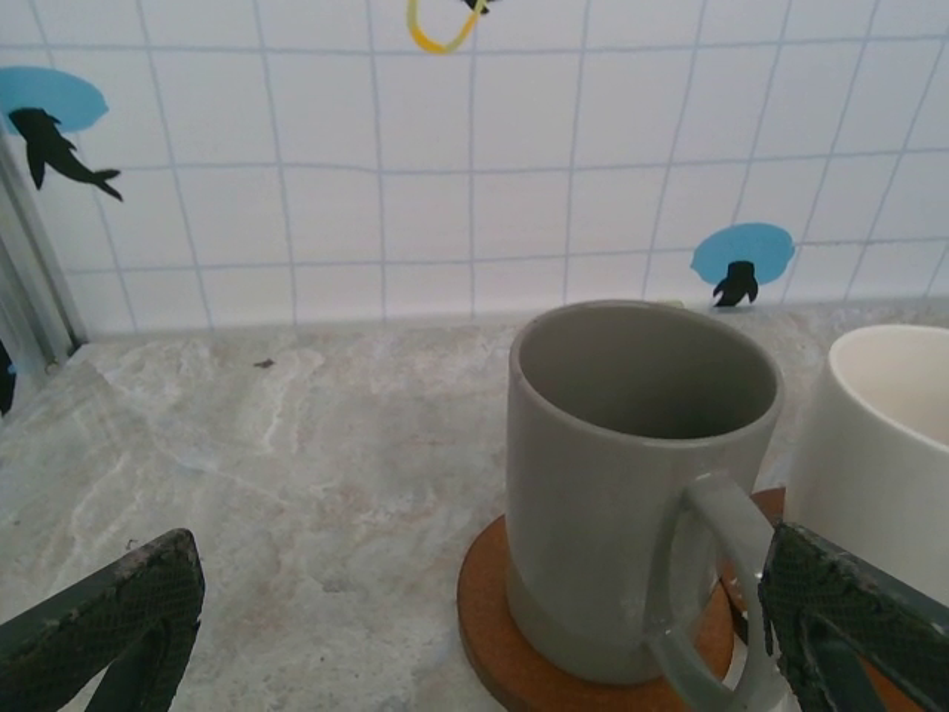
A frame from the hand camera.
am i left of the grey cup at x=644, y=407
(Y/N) Y.
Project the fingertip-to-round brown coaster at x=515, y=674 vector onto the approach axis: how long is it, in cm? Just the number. 6.4
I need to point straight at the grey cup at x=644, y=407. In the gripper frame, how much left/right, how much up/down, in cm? right by 6.3 / down by 4.5
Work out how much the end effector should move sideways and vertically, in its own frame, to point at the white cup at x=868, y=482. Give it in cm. right by 12.1 / down by 4.3
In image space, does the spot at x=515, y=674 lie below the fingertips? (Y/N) Y.
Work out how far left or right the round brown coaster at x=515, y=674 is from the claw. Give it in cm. right by 1.4
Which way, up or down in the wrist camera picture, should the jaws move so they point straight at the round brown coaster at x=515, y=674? down
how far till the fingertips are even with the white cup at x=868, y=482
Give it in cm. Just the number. 7.2
